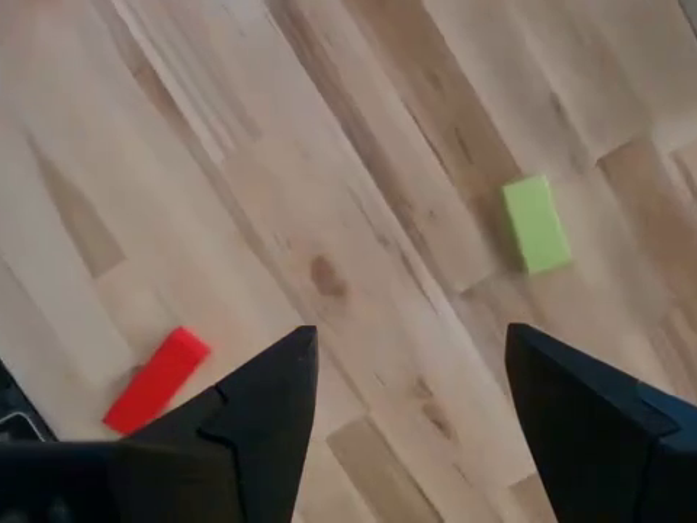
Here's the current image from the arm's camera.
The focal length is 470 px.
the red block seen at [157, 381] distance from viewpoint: 34 cm.
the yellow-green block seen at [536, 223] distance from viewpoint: 30 cm.
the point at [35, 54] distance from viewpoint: 34 cm.
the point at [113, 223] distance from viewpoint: 35 cm.
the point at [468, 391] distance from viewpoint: 34 cm.
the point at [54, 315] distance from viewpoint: 36 cm.
